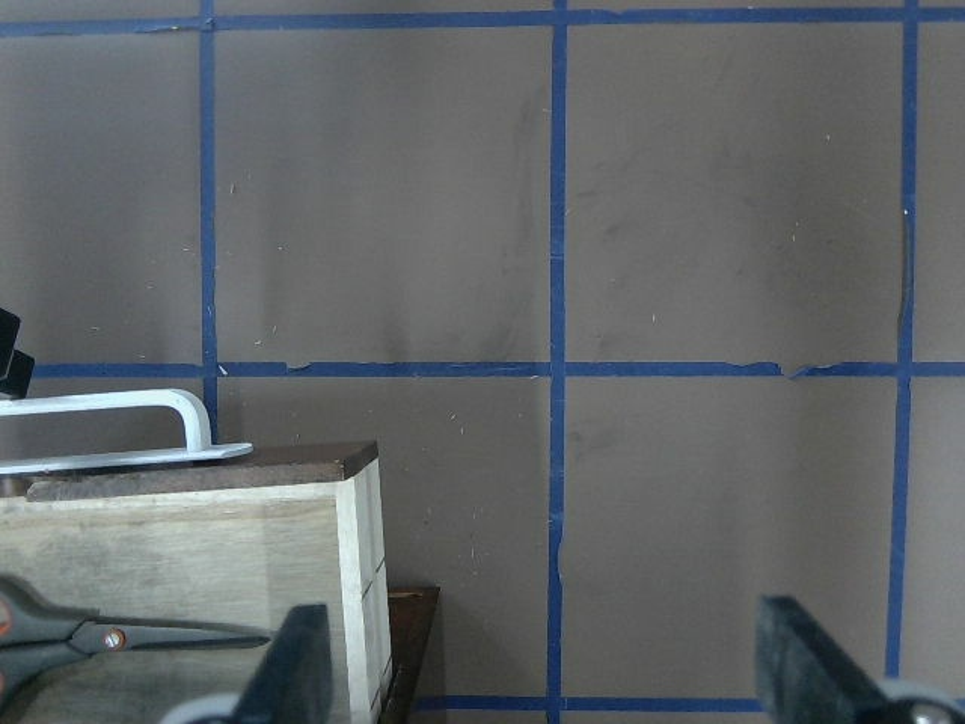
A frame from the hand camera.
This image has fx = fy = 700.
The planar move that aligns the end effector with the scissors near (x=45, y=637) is 23.4 centimeters left and 9.8 centimeters down.
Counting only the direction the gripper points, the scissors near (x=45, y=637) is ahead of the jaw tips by 17.7 centimeters.
